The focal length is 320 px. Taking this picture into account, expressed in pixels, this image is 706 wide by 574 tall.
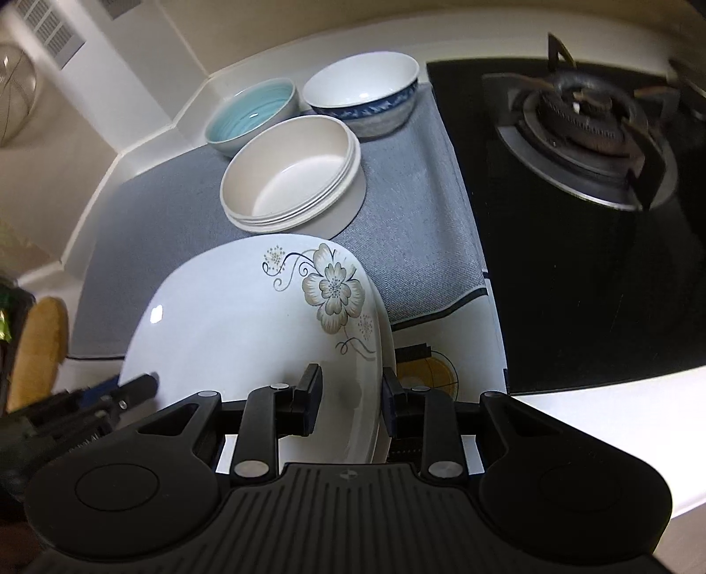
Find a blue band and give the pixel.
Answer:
(375, 107)

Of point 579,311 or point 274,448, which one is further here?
point 579,311

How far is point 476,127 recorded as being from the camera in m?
0.275

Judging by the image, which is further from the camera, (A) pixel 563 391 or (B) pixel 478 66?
(B) pixel 478 66

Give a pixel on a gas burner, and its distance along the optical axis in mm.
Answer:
[582, 128], 200 mm

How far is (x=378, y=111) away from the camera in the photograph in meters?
0.261

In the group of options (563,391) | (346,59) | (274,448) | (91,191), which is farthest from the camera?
(91,191)

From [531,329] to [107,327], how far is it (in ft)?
1.396

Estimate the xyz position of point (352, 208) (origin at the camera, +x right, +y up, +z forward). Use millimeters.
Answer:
(5, 66, 256)

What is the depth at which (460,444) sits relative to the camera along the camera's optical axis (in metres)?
0.065

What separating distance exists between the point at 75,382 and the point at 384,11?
66.6 centimetres

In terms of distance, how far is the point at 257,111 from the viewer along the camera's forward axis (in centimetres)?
36.3

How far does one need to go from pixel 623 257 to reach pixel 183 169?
51.3 centimetres

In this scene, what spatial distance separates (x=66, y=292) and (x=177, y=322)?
1.334 feet

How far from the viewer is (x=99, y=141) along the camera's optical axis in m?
0.403

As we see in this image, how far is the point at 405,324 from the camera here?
0.212 meters

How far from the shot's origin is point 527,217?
22.0 cm

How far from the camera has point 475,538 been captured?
0.124 ft

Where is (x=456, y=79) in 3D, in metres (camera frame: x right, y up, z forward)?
(0.132, 0.256, 0.322)
